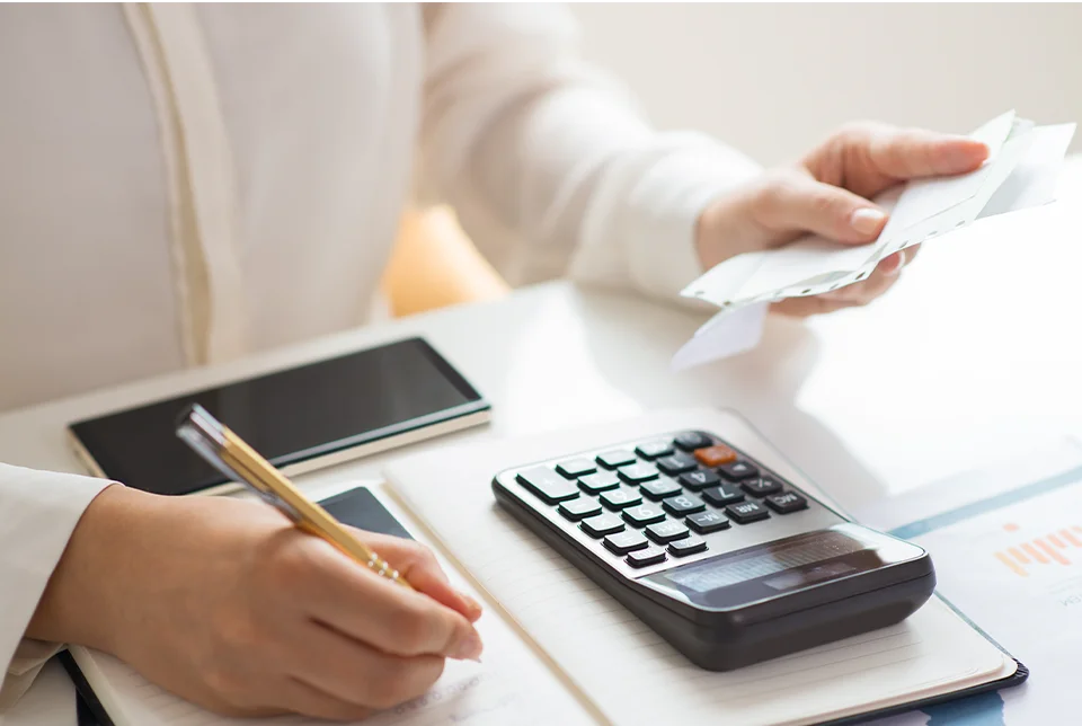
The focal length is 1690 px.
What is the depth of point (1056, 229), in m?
0.830
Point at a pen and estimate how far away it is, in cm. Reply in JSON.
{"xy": [272, 487], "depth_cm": 46.0}
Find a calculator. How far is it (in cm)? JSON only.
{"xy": [716, 546], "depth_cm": 52.9}
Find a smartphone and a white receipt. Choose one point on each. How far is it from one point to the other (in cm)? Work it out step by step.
Smartphone: at (291, 419), depth ≈ 64.0 cm
White receipt: at (906, 227), depth ≈ 60.8 cm
Difference in the image plane ≈ 23.6 cm
Depth difference = 64.0 - 60.8 = 3.2 cm
Total distance = √(difference in the image plane² + depth difference²) = √(23.6² + 3.2²) = 23.8 cm
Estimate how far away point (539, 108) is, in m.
0.876
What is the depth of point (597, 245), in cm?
77.4
